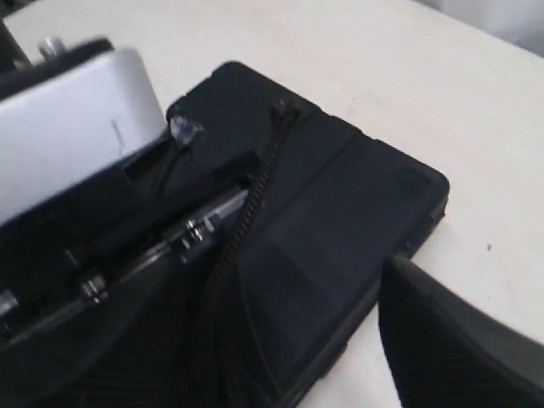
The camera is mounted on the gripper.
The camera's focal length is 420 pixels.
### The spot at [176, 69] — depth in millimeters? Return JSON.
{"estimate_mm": 440}

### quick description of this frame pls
A blurry close-up of a black case-like object on a pale surface, with a dark braided cord in front of it and white and black hardware at the left.

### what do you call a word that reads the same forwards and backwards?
A palindrome

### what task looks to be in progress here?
The gripper seems to be handling or reaching for a dark braided cord by a black case-like object.

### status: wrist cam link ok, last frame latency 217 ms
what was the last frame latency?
217 ms

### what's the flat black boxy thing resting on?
The flat black boxy thing is resting on a pale surface.

